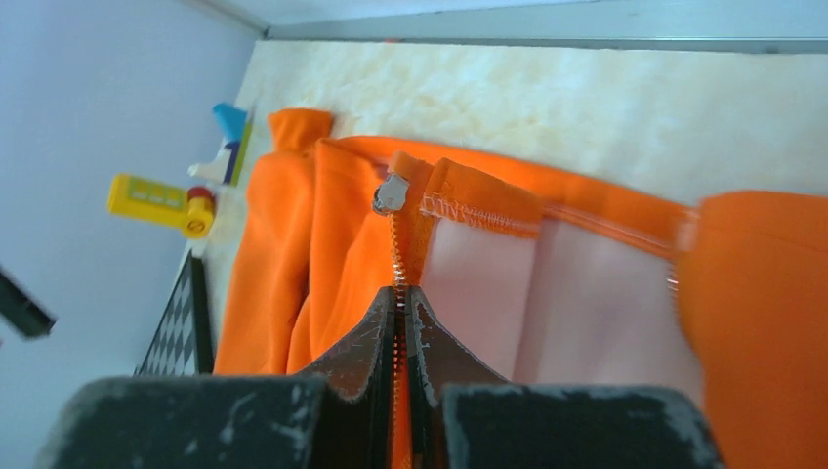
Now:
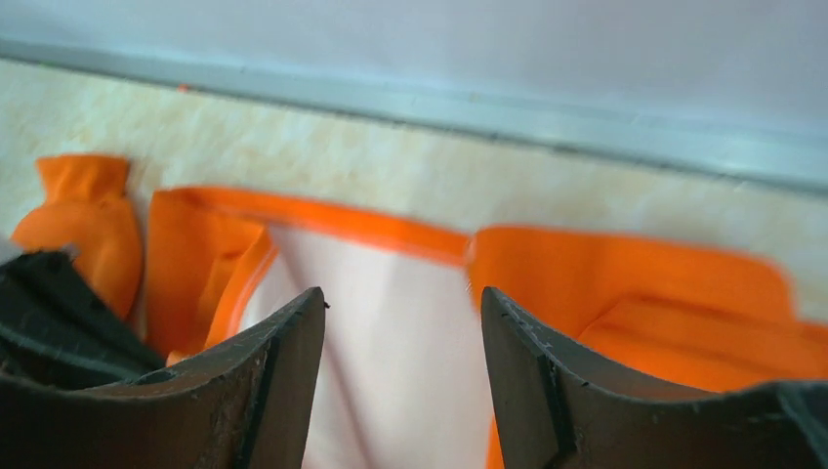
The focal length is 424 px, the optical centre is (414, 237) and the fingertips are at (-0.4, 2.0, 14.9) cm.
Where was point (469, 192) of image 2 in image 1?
[699, 142]
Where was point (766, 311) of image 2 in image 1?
out of view
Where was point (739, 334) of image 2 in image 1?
out of view
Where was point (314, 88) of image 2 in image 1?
[507, 16]
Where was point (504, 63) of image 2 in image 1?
out of view
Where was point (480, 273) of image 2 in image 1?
[699, 273]
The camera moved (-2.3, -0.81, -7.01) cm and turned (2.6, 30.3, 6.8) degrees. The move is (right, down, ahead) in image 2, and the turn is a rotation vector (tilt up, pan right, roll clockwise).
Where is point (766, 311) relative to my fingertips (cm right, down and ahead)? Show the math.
Same point in image 1: out of view, so can't triangulate
Depth by eye: about 16.3 cm
Right of the camera: about 13.8 cm
Down from the camera: about 2.9 cm
Offset = (right, down, depth) - fingertips = (13.8, 2.9, 16.3) - (-0.4, 2.0, 14.9) = (14.2, 0.9, 1.4) cm
If I closed now, would that point be between the fingertips? no
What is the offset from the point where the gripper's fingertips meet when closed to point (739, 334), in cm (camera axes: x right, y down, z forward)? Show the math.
Same point in image 1: out of view, so can't triangulate
Depth by eye: about 16.3 cm
Right of the camera: about 12.7 cm
Down from the camera: about 3.8 cm
Offset = (right, down, depth) - fingertips = (12.7, 3.8, 16.3) - (-0.4, 2.0, 14.9) = (13.1, 1.8, 1.4) cm
If I closed now, would that point be between the fingertips? no
